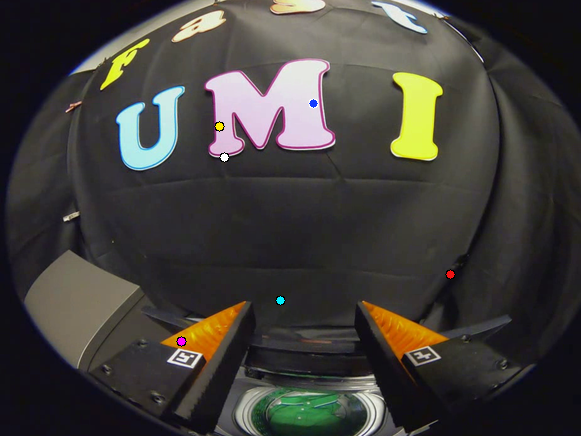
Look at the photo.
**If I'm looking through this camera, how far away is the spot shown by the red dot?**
0.701 meters

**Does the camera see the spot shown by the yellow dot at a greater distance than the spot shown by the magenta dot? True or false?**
true

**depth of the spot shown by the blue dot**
0.463 meters

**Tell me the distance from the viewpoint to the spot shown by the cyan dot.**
0.794 meters

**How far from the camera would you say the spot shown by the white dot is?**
0.552 meters

